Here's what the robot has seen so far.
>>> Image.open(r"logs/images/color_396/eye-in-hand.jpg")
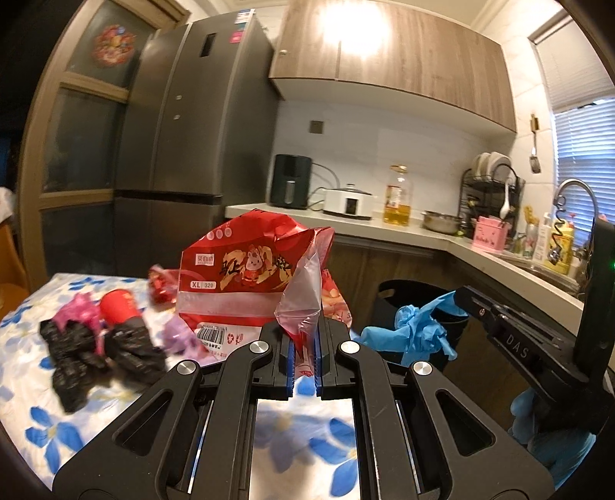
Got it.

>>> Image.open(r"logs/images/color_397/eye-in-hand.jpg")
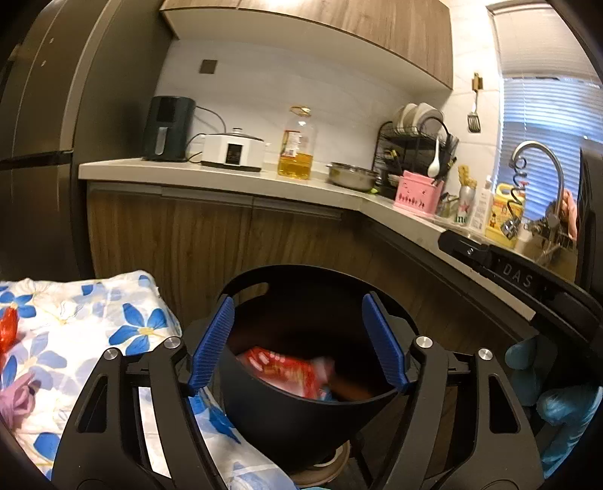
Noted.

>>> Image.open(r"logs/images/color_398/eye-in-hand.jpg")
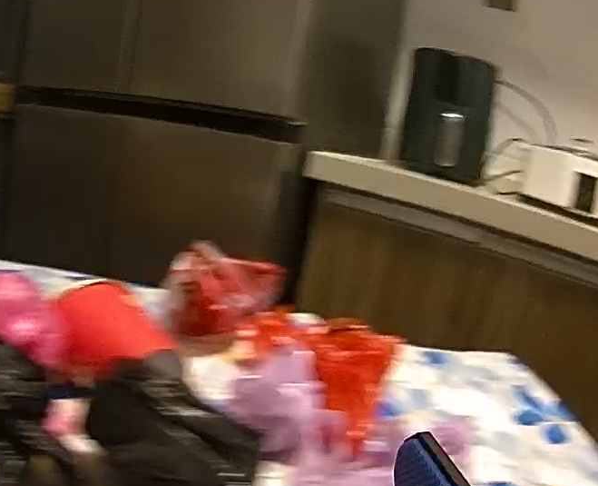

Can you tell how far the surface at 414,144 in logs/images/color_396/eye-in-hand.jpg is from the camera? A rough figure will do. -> Somewhere near 132 cm.
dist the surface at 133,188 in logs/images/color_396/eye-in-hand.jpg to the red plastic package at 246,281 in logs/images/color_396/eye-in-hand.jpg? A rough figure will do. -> My estimate is 117 cm.
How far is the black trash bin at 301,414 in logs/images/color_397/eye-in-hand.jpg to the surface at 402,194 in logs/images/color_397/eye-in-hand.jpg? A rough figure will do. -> Estimated: 76 cm.
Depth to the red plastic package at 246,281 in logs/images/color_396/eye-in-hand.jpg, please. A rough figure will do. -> 14 cm, roughly.
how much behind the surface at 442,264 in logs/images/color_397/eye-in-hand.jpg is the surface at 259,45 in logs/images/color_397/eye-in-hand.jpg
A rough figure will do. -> 51 cm more distance.
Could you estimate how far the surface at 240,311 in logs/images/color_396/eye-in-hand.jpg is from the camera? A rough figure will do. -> Around 14 cm.
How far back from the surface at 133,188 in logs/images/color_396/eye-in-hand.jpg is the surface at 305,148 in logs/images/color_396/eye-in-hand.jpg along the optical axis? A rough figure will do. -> Close to 51 cm.
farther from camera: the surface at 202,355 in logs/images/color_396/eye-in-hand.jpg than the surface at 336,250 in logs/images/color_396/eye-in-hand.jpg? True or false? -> False
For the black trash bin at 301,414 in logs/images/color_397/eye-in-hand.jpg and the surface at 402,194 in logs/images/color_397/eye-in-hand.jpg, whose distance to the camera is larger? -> The surface at 402,194 in logs/images/color_397/eye-in-hand.jpg, by depth.
